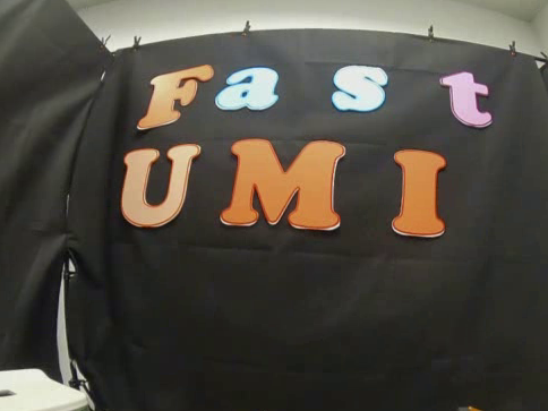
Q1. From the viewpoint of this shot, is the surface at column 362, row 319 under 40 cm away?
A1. No.

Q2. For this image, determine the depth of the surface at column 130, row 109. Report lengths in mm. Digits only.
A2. 1436

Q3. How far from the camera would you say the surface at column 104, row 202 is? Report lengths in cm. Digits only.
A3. 133

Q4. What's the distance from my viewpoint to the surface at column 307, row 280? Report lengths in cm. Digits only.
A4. 103

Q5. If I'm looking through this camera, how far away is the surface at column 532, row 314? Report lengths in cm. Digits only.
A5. 81

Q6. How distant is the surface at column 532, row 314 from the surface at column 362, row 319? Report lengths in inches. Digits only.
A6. 20

